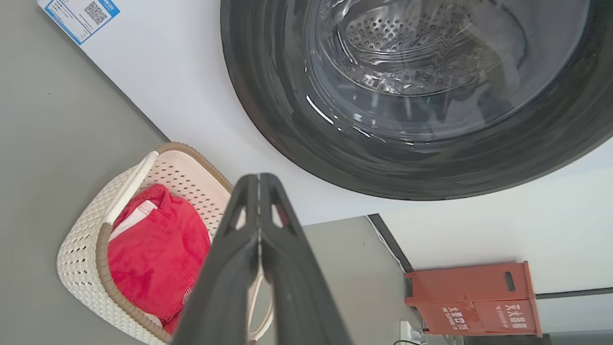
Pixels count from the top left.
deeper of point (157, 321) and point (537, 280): point (537, 280)
